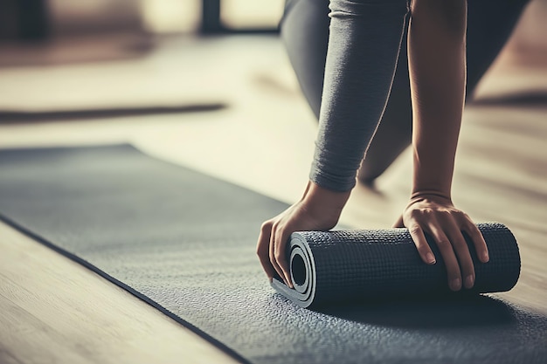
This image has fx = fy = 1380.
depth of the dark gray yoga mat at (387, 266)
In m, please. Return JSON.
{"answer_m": 2.44}

